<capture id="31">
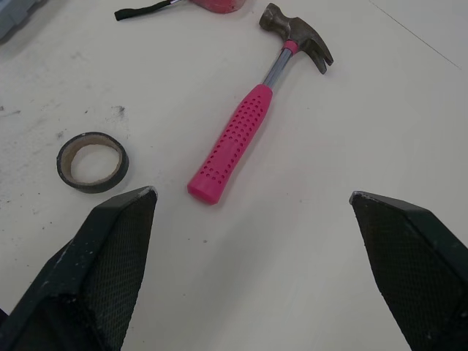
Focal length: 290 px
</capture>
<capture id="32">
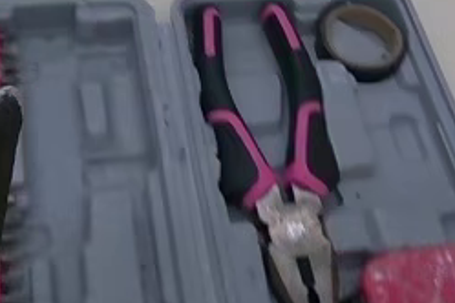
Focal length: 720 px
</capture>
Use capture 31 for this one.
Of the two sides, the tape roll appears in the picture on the left.
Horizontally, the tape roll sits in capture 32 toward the right.
